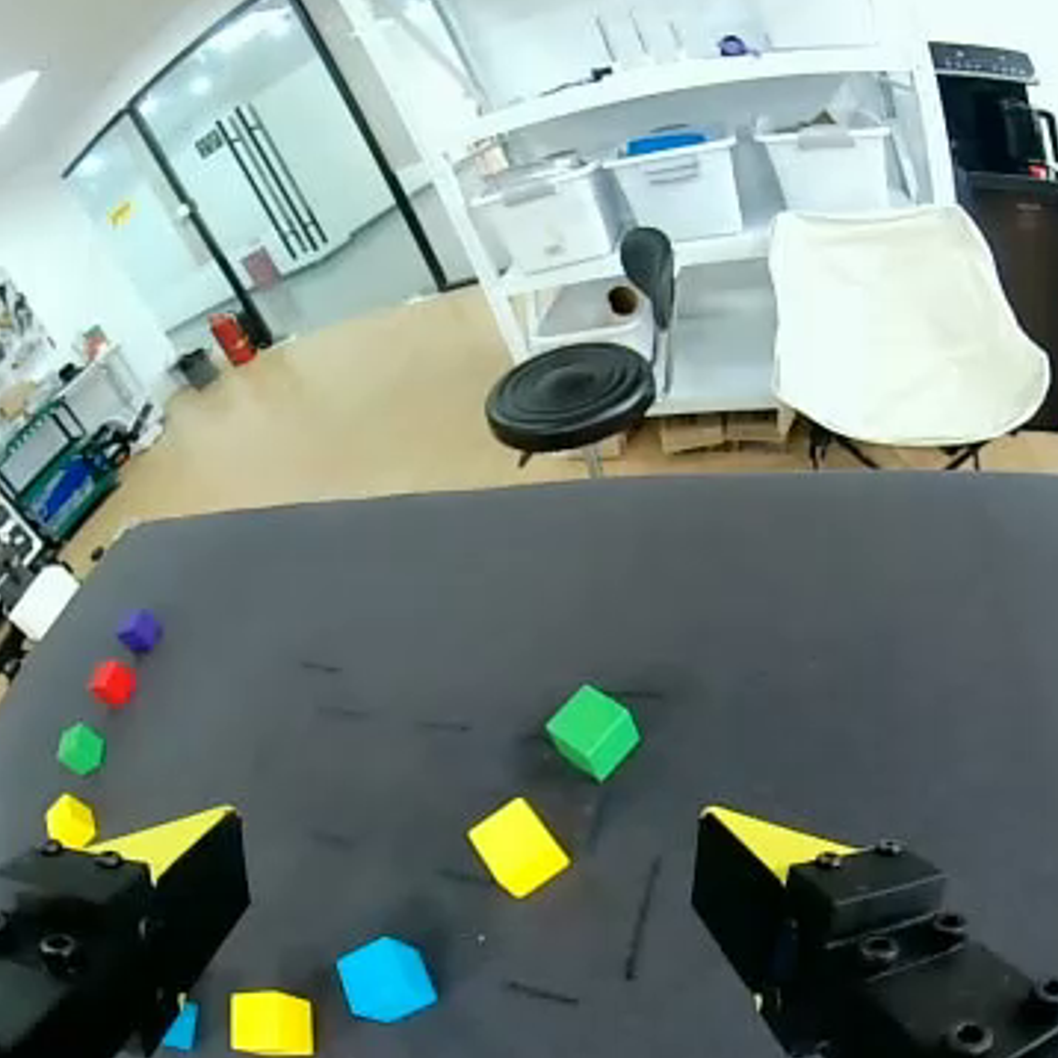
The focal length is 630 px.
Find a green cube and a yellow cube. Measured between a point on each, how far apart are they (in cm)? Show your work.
Green cube: at (595, 731), depth ≈ 28.3 cm
Yellow cube: at (515, 843), depth ≈ 25.8 cm
Offset in the image plane ≈ 5.9 cm
Depth offset = 28.3 − 25.8 = 2.5 cm
Distance = √(offset in the image plane² + depth offset²) = √(5.9² + 2.5²) = 6.4 cm
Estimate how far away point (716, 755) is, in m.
0.280
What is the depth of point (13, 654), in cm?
240.1
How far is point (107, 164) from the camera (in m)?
3.251
